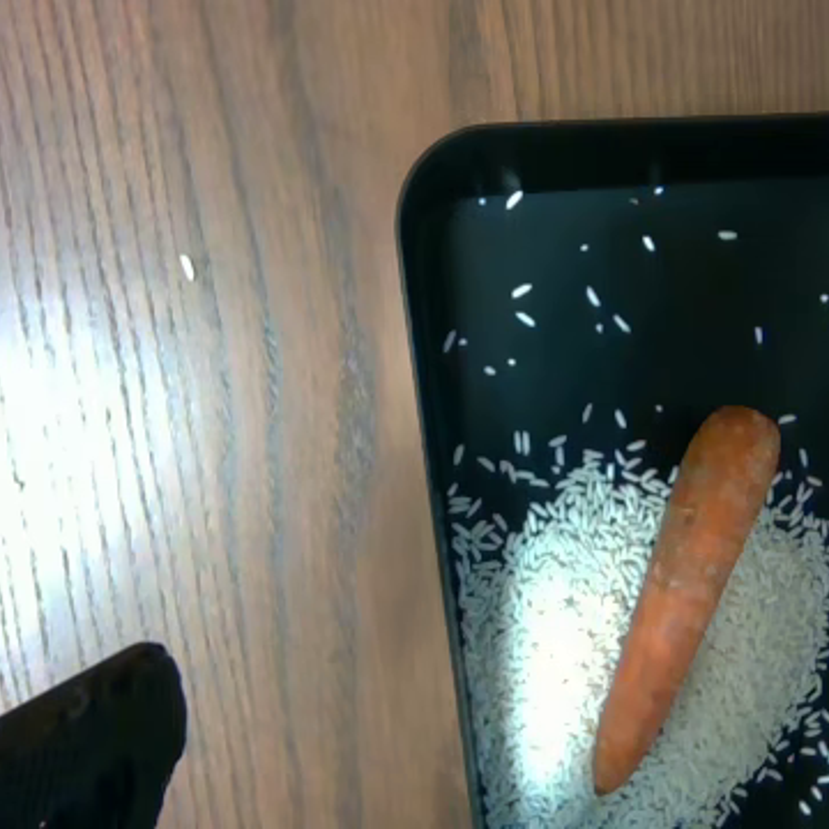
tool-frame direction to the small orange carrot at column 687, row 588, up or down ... down
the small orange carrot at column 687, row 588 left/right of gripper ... right
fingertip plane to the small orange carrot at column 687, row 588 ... 11.0 cm
